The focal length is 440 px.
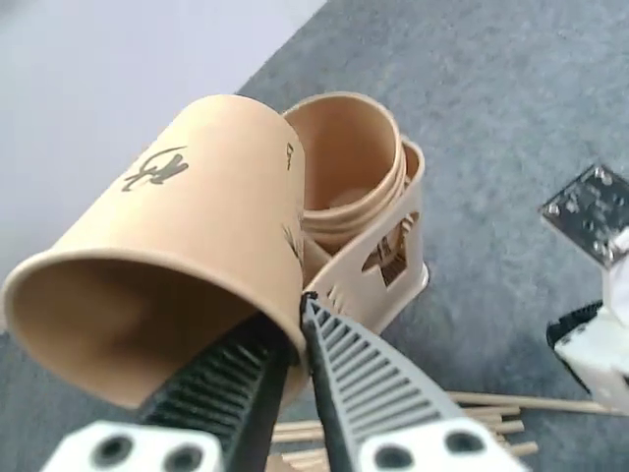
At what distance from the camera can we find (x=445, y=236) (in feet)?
1.248

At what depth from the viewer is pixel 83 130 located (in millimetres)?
426

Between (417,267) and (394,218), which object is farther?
(417,267)

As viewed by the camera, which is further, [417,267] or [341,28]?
[341,28]

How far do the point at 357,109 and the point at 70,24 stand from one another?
286mm

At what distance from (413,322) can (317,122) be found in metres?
0.185

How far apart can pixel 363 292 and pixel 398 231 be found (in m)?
0.045

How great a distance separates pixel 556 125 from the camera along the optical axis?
1.317 ft

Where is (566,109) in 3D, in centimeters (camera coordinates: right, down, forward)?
(22.9, -11.5, 40.6)

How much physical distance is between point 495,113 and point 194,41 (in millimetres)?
313

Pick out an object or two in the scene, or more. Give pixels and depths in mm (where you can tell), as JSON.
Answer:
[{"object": "paper cup", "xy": [186, 245]}, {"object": "basket", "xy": [394, 266], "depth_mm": 298}]

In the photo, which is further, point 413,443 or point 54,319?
point 54,319

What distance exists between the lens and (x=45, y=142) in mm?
406

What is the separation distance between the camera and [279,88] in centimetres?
52.2

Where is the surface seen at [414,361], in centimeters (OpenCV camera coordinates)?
(7.5, 9.7, 34.0)

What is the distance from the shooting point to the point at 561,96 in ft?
1.360

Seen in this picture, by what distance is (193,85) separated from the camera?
1.602 feet

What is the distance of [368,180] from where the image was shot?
10.89 inches
